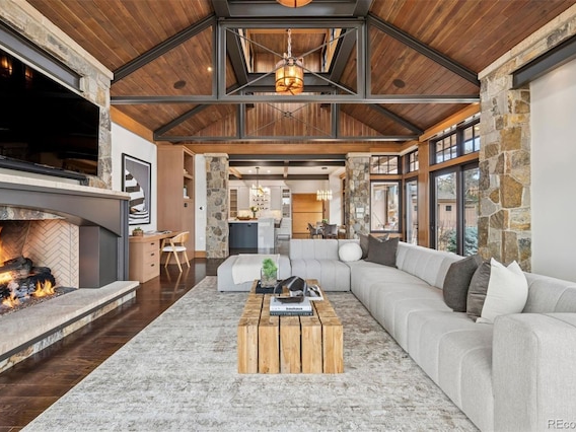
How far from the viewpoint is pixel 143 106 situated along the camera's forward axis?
231 inches

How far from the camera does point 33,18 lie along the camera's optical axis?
3.00 meters

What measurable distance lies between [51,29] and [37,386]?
3408 millimetres

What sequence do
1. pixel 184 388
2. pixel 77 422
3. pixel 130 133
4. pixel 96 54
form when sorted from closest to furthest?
pixel 77 422 < pixel 184 388 < pixel 96 54 < pixel 130 133

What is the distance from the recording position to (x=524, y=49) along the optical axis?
3.44 m

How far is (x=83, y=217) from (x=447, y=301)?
3.65m

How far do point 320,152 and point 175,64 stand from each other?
442 centimetres

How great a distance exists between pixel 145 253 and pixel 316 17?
4.49 m

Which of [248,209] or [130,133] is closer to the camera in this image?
[130,133]

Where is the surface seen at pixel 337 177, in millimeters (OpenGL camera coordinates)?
(2043, 1583, -12656)

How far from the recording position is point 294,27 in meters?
4.30

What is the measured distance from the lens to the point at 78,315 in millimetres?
2912

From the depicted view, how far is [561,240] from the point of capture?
330 centimetres

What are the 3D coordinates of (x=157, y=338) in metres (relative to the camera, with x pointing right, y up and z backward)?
(-1.18, -1.11, -2.77)

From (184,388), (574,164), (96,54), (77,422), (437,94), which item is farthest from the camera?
(437,94)

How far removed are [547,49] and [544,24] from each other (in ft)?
0.83

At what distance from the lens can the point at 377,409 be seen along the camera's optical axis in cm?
175

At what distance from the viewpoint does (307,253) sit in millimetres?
4883

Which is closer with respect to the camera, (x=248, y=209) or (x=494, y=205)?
(x=494, y=205)

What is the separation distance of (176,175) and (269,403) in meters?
6.18

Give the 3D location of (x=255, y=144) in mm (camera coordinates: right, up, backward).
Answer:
(-886, 1923, -8187)

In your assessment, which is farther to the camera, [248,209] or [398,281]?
[248,209]

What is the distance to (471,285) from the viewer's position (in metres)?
2.16
